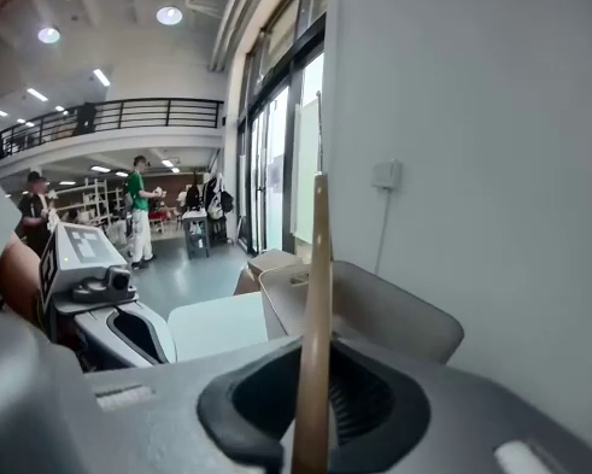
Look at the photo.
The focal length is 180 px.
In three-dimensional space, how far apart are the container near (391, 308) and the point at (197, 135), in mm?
5372 mm
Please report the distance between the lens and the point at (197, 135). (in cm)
409.8 cm
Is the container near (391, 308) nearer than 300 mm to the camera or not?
no
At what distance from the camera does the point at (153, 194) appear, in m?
4.141 m
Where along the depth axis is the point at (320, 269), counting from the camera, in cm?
11.1 cm
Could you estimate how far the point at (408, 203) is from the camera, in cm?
47.2 cm
